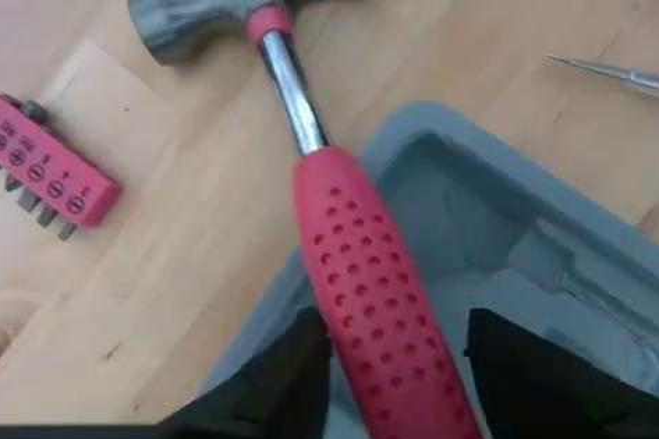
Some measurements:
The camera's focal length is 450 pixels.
Nearer to the end effector: the hammer seen at (357, 285) or the red bit holder seen at (41, 159)?
A: the hammer
B: the red bit holder
A
